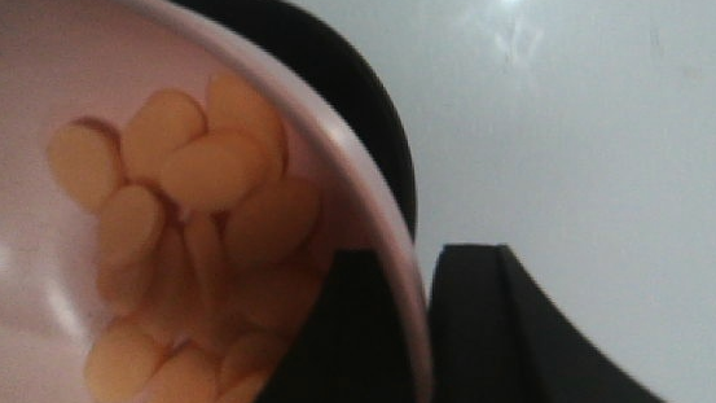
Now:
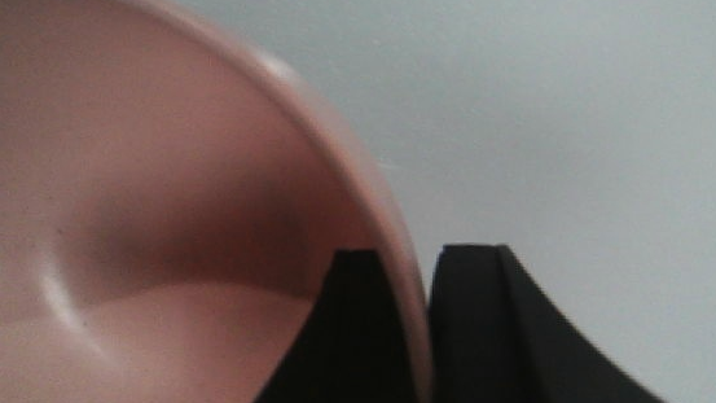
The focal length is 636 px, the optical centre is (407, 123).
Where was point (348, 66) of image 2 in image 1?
[678, 364]
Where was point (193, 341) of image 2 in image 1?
out of view
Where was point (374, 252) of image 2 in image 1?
on the gripper
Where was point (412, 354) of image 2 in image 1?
on the gripper
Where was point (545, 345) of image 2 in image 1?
on the gripper
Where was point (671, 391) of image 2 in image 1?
out of view
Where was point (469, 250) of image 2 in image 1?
on the gripper
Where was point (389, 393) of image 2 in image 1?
on the gripper
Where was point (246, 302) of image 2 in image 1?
out of view
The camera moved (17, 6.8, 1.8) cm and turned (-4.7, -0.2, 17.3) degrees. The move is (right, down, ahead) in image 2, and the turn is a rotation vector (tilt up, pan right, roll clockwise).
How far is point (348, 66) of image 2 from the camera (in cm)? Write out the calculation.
Same point in image 1: (678, 364)
Lens distortion: small
With the camera's turn undone = (678, 364) rotated by (4.7, 0.2, -17.3) degrees = (725, 218)
Shift in x = 725 − 348 = 377 px
Pixels from centre = 725 − 407 = 318 px
Depth = (focal length × move right − pixels from centre × move ahead) ÷ shift = (636 × 17 − 318 × 1.8) ÷ 377 = (10812 − 572.4) ÷ 377 = 10239.6 ÷ 377 = 27.2 cm
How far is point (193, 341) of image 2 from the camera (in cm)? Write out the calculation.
Same point in image 1: out of view, so can't triangulate
Depth ≈ 16.0 cm
